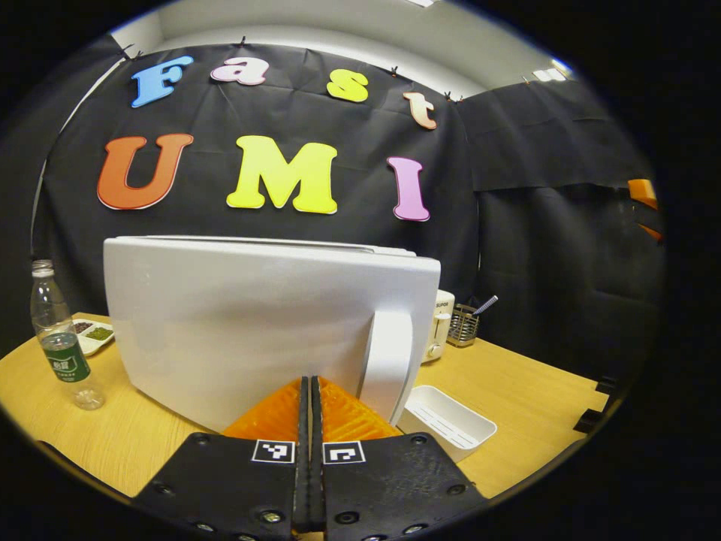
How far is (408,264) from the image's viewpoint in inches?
5.37

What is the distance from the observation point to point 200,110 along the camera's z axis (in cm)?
50.6

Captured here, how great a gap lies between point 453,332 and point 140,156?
1.116m

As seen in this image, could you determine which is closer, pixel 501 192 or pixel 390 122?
pixel 390 122

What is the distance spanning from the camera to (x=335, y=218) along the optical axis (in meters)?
0.802

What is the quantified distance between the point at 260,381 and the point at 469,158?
1441mm

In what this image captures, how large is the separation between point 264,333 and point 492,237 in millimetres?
1197

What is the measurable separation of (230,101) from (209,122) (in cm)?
13.6

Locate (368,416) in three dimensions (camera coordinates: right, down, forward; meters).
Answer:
(0.007, 0.078, 0.094)

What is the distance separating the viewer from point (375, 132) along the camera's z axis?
33.45 inches

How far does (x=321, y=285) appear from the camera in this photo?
136mm

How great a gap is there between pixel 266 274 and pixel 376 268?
65mm

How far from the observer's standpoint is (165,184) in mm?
499

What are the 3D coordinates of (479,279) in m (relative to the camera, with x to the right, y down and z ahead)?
(0.619, 0.051, 1.132)

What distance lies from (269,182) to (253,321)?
68.6 centimetres

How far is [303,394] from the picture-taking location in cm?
11.2

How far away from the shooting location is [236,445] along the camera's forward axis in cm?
5.4

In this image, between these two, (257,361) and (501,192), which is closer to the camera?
(257,361)

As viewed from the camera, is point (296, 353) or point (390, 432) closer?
point (390, 432)

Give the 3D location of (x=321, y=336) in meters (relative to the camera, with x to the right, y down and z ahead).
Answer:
(-0.023, 0.046, 0.141)

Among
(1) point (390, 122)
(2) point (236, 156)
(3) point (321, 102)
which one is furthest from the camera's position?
(1) point (390, 122)

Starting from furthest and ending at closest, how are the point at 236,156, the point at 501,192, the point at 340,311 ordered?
1. the point at 501,192
2. the point at 236,156
3. the point at 340,311

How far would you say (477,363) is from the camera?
0.486m
